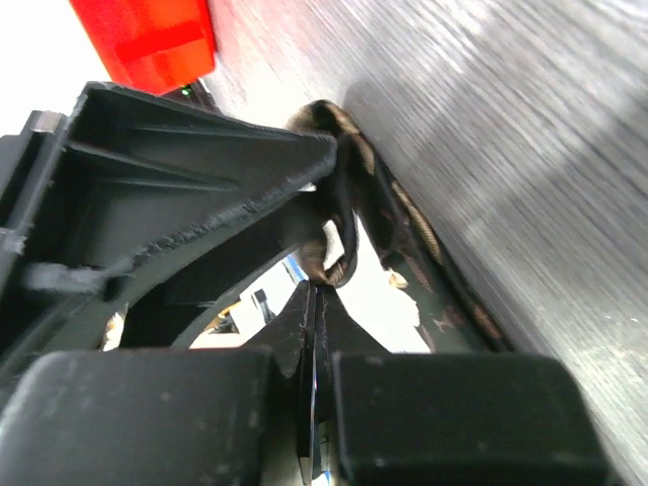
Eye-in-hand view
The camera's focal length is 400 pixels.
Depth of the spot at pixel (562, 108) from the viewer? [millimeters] 76
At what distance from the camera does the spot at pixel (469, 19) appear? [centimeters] 8.6
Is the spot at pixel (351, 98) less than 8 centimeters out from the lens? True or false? false
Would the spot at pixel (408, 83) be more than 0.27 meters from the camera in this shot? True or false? false
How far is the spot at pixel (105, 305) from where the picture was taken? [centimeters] 10.5
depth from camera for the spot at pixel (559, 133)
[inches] 3.1
